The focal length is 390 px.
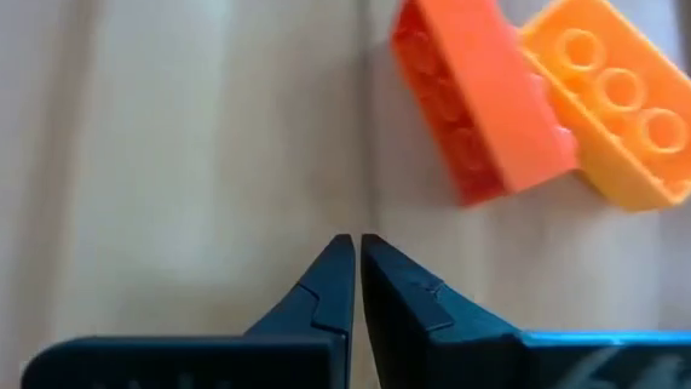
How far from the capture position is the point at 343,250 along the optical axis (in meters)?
0.095

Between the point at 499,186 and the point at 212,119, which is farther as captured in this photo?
the point at 212,119

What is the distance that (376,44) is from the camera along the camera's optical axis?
0.136 meters

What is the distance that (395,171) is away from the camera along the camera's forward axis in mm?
129

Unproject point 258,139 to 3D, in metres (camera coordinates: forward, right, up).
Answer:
(0.127, -0.028, 0.018)

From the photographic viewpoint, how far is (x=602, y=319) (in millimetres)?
127

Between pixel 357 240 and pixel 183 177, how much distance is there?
0.192 feet

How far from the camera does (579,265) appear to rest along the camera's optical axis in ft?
0.424

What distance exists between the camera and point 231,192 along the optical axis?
123 mm

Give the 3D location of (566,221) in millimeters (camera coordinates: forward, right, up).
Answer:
(131, 72, -9)

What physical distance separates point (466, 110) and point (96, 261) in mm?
116

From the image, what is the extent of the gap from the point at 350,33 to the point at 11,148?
11.7 centimetres

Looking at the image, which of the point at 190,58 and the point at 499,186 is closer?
the point at 499,186

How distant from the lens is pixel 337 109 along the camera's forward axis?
5.15 inches

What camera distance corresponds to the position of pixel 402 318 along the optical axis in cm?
7.4

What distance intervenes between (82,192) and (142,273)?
3.2 centimetres

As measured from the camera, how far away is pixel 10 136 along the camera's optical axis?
12.0cm

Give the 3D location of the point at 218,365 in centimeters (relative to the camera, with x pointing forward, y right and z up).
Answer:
(3.5, -1.2, -1.5)

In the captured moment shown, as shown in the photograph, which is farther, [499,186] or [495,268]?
[495,268]

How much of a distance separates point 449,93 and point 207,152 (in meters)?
0.076
